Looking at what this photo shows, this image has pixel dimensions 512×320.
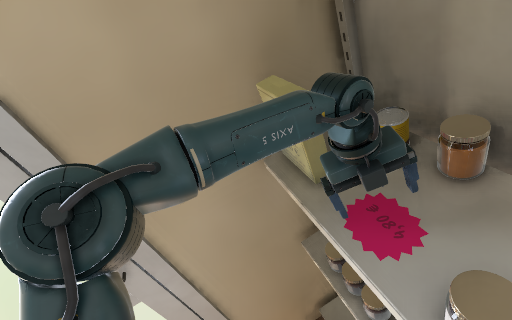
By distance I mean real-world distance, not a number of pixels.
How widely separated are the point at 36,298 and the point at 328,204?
1.614 ft

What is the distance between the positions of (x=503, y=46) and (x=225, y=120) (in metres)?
0.453

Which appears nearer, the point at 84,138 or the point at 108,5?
the point at 108,5

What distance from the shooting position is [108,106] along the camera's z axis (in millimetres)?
586

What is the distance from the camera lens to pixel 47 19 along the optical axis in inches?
19.06

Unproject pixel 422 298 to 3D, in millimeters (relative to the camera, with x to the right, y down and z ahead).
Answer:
(238, 198, 381)

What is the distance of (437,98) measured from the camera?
0.560 metres

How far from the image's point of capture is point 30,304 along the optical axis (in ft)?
0.572

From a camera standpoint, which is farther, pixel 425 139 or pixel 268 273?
pixel 268 273

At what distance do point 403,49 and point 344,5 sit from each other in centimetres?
17.3

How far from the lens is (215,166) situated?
0.819ft

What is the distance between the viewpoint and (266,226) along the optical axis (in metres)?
0.949

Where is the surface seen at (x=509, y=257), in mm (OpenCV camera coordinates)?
(361, 139, 380)

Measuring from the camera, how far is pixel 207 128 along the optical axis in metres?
0.246

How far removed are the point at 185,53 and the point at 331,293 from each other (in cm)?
130.4

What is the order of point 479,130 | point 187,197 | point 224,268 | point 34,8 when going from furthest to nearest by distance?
1. point 224,268
2. point 34,8
3. point 479,130
4. point 187,197

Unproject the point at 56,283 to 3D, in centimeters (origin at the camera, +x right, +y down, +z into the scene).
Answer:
(-13.3, 8.2, 17.8)

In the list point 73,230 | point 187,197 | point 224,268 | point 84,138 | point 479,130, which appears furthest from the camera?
point 224,268

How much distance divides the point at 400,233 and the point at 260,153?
1.112 ft

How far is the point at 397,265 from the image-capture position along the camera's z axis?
42.6 cm

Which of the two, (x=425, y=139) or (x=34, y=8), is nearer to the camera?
(x=34, y=8)

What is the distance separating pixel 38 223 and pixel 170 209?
1.986 feet

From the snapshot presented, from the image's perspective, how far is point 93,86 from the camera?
558 mm
